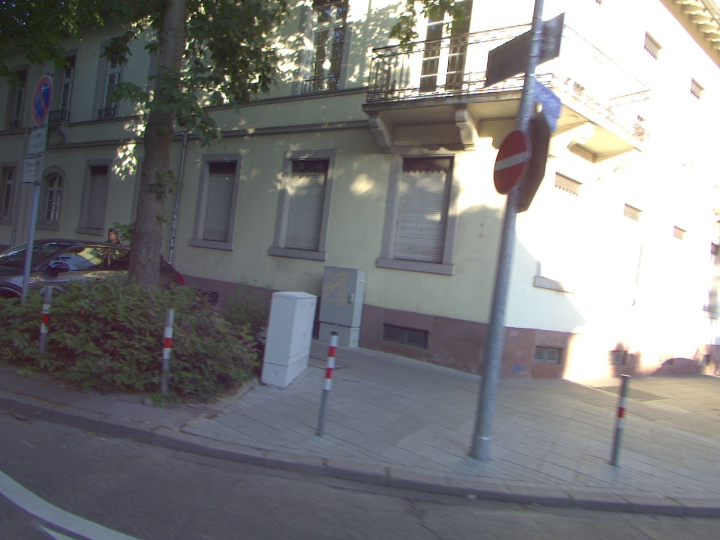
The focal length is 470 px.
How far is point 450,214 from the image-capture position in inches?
333

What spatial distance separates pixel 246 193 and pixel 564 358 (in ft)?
25.0

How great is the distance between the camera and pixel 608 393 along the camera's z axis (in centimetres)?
840

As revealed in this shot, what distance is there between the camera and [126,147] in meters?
13.6

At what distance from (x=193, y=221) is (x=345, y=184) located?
4.60 m

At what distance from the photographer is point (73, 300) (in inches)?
199

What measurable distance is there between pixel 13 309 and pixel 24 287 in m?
0.28

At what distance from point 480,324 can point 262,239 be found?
5.27 meters

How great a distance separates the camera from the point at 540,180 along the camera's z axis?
13.8 ft

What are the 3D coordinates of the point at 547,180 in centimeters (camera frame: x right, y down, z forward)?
(159, -73, 406)

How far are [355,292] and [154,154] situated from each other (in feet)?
14.1

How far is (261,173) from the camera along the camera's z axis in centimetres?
1084

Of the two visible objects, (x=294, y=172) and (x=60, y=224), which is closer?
(x=294, y=172)

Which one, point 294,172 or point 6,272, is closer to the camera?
point 6,272

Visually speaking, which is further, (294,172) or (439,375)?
(294,172)

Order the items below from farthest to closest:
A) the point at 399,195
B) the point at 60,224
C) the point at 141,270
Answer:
the point at 60,224 → the point at 399,195 → the point at 141,270

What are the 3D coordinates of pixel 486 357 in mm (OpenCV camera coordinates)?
(2112, 1404, 7911)

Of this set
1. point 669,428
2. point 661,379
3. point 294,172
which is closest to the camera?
point 669,428

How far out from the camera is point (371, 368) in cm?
751

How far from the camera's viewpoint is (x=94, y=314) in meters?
4.98

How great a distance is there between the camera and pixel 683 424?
273 inches

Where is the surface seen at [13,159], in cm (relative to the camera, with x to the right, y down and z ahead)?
(-1280, -392, 1726)

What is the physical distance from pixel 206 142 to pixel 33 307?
274 cm
